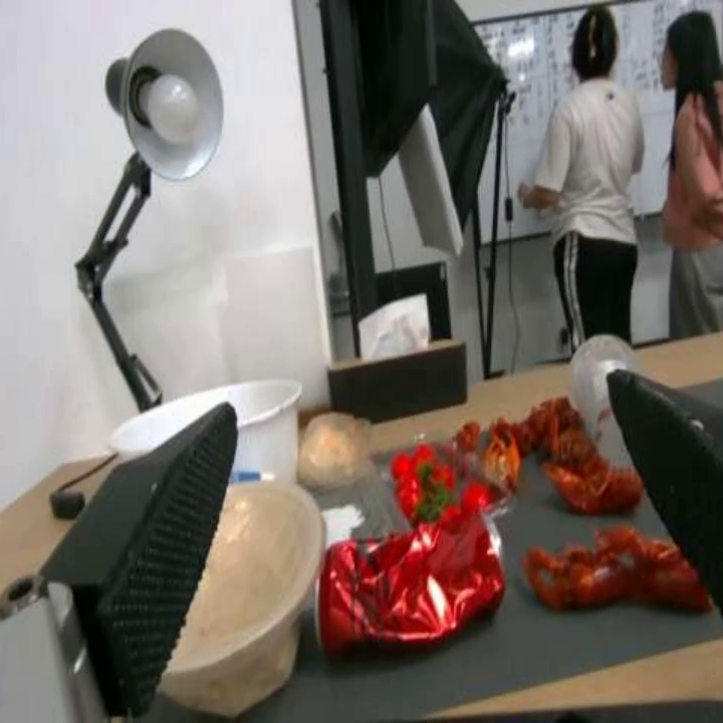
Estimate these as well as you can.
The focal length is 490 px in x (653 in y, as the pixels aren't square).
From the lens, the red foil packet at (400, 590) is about 33.7 centimetres away.
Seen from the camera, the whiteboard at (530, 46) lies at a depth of 250.2 centimetres.
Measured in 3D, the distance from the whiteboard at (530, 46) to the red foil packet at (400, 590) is 266.8 centimetres.
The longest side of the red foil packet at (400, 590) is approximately 12.5 centimetres.
